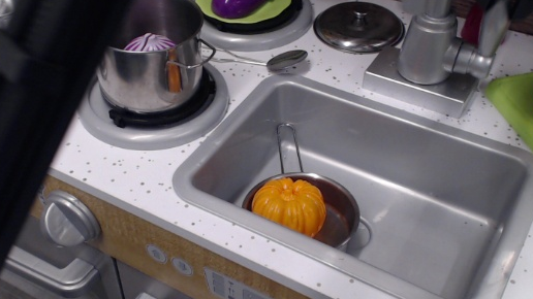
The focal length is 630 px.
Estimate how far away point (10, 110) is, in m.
0.162
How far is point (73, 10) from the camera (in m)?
0.158
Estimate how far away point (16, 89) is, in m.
0.162
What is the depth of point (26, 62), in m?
0.161
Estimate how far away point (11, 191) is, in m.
0.173
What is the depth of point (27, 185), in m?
0.176
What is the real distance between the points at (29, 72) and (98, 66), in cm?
2.0
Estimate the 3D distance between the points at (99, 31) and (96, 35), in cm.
0.1
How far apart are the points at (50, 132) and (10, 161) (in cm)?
1.3
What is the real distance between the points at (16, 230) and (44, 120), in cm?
3.5
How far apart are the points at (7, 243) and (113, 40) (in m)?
0.066
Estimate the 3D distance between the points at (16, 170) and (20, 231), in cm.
2.2
